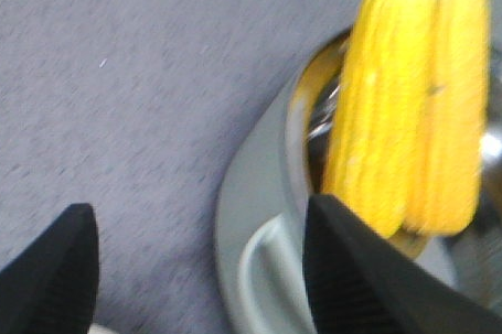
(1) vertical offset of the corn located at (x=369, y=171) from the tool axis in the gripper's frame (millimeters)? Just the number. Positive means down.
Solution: +82
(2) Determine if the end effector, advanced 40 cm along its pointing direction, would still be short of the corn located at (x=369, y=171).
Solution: No
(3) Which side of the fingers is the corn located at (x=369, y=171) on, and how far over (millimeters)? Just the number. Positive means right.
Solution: +100
